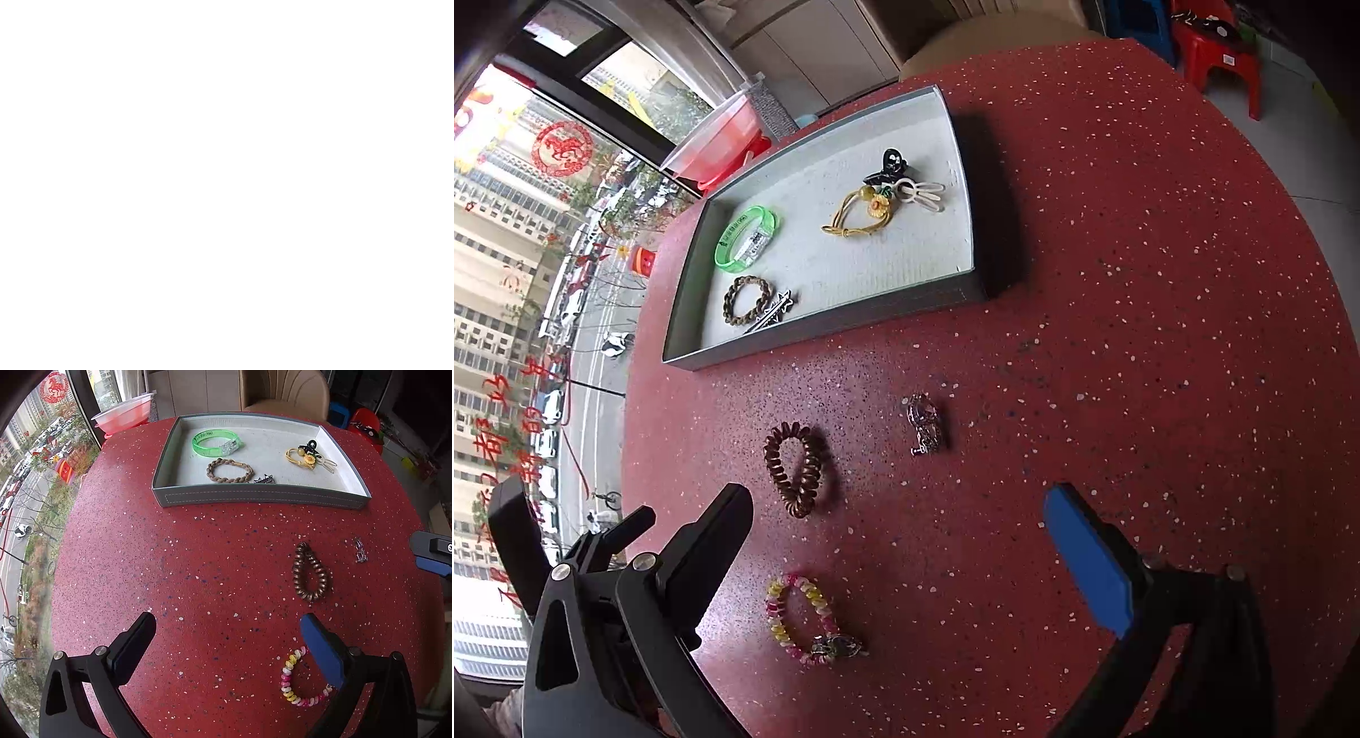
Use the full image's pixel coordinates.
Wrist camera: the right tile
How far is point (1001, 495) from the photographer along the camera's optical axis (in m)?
0.168

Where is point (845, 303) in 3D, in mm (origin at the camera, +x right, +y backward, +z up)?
(-29, -191, 47)

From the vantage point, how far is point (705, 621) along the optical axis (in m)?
0.239

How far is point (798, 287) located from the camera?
0.259 metres

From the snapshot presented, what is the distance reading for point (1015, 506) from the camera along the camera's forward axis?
0.164 meters

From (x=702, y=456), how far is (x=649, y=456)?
12.1cm

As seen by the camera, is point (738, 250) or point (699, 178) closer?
point (738, 250)

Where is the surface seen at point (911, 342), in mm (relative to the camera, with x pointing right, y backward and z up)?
(9, -210, 27)

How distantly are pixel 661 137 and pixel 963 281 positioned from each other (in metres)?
1.428

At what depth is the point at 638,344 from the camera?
0.390 m

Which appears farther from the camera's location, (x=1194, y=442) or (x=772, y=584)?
(x=772, y=584)

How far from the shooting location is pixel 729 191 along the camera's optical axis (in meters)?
0.324

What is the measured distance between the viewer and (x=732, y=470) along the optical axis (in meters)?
0.253

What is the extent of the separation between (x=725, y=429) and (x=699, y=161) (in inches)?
39.12

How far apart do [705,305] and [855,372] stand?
0.212 m

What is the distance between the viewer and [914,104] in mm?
233

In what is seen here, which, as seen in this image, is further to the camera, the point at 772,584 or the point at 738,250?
the point at 738,250
